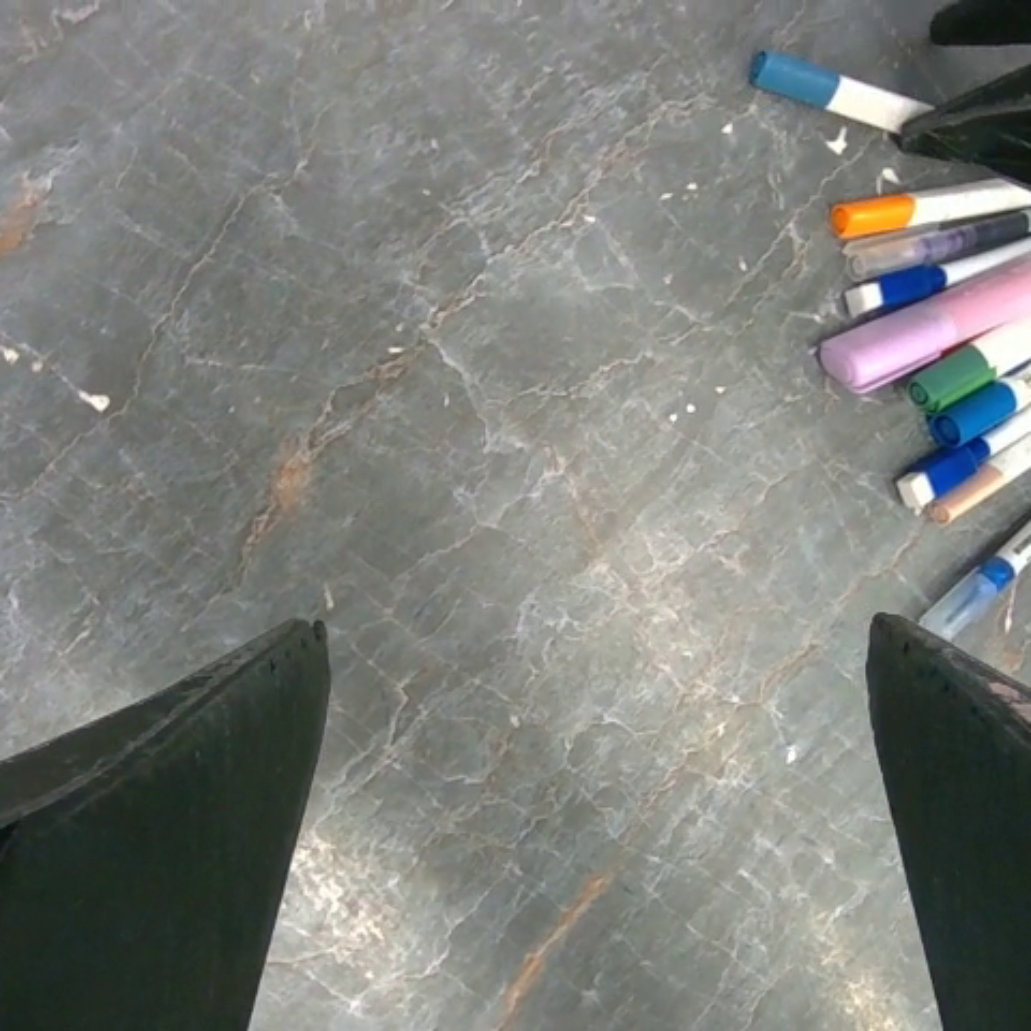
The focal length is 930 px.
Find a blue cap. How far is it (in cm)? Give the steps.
Pixel: (782, 74)
Edge pixels: (751, 64), (835, 92)
Apparent size = √((835 - 751)² + (92 - 64)²) = 89 px
True size ≈ 3.3 cm
Depth = focal length · true size / apparent size = 930 · 3.3 / 89 = 34.5 cm
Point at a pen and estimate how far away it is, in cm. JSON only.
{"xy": [986, 581], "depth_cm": 35.6}
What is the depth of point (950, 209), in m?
0.353
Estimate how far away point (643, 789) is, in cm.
32.1
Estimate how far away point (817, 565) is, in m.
0.344
